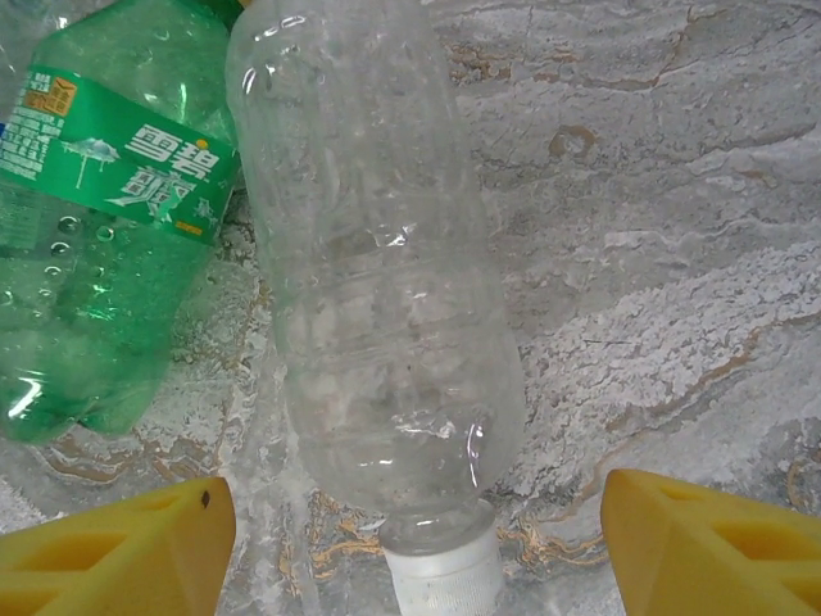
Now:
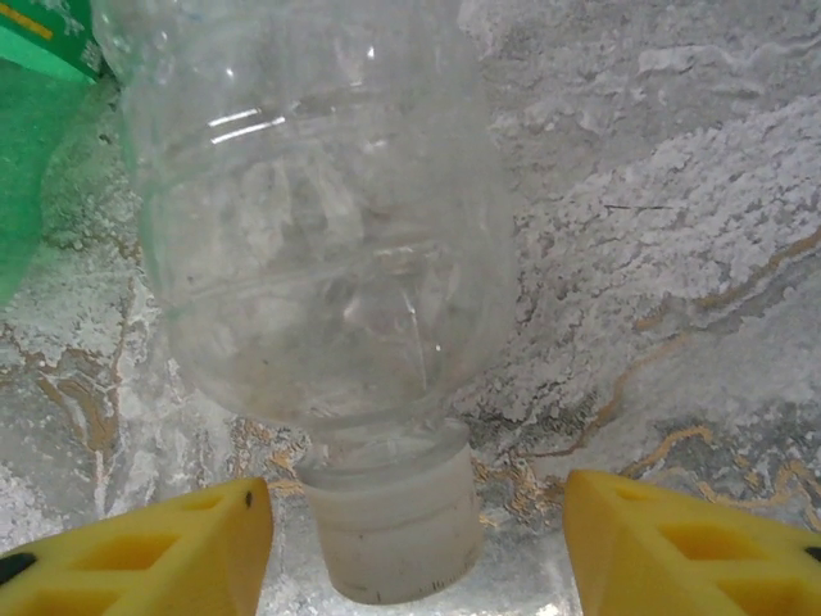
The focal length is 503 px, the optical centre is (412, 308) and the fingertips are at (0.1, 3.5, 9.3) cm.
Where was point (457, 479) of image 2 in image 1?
[489, 543]
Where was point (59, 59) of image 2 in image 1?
[202, 244]
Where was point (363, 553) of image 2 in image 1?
[429, 596]
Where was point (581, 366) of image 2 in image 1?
[570, 455]
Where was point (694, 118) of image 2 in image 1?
[644, 280]
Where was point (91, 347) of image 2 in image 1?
[198, 437]
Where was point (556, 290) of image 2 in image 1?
[550, 400]
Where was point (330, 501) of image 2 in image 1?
[405, 560]
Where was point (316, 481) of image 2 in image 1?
[395, 547]
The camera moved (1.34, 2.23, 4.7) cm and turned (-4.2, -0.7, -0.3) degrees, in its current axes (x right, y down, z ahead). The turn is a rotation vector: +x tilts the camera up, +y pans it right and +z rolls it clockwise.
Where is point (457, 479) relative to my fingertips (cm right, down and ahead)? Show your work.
Same point in image 1: (489, 543)
Lens distortion: small
Without the rotation = (489, 543) rotated by (4.2, 0.7, 0.3) degrees = (492, 500)
Disparity in x = 492 - 457 = 35 px
Pixels from centre = 492 - 412 = 80 px
Depth = (focal length × move right - pixels from centre × move ahead) / disparity = (503 × 1.34 - 80 × 4.7) / 35 = (674.02 - 376) / 35 = 298.02 / 35 = 8.5 cm
Right of the camera = (x - centre x) × depth / focal length = (457 - 412) × 8.5 / 503 = 0.8 cm
Down from the camera = (y - centre y) × depth / focal length = (479 - 308) × 8.5 / 503 = 2.9 cm
Offset = (right, down, depth) - fingertips = (0.8, 2.9, 8.5) - (0.1, 3.5, 9.3) = (0.7, -0.6, -0.8) cm
Is that point where the fingertips would close? yes
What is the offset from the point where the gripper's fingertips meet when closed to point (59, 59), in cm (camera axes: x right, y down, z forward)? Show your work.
Same point in image 1: (202, 244)
Lens distortion: small
Without the rotation = (202, 244) rotated by (4.2, 0.7, 0.3) degrees = (207, 205)
Disparity in x = 207 - 59 = 148 px
Pixels from centre = 207 - 412 = -205 px
Depth = (focal length × move right - pixels from centre × move ahead) / disparity = (503 × 1.34 - (-205) × 4.7) / 148 = (674.02 - (-963.5)) / 148 = 1637.52 / 148 = 11.1 cm
Right of the camera ≈ -7.9 cm
Down from the camera ≈ -5.6 cm
Offset = (right, down, depth) - fingertips = (-7.9, -5.6, 11.1) - (0.1, 3.5, 9.3) = (-8.0, -9.1, 1.8) cm
Is that point where the fingertips would close? no
